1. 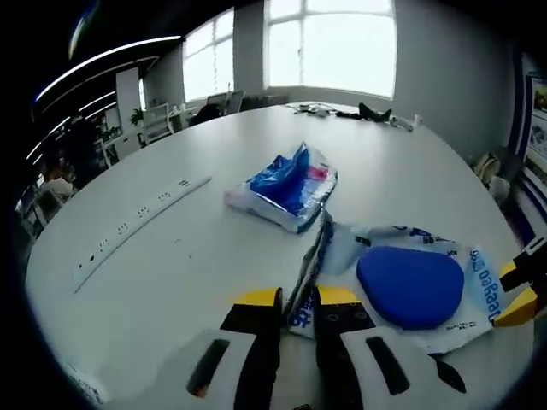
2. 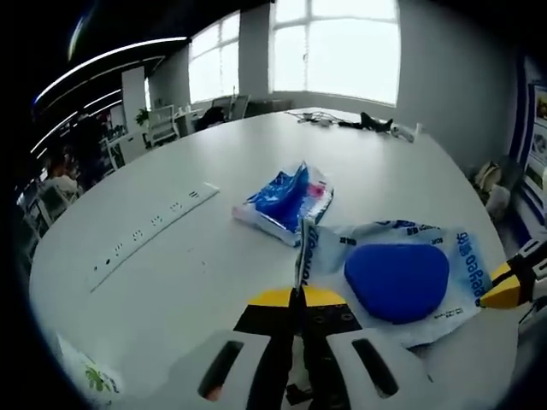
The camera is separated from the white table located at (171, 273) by 16.3cm.
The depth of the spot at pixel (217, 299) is 14.7cm.
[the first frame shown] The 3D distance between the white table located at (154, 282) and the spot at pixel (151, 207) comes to 14.0cm.
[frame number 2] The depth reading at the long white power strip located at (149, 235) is 20.7cm.
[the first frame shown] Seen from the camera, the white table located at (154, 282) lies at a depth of 12.1cm.
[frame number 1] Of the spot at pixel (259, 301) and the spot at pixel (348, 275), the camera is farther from the spot at pixel (348, 275).
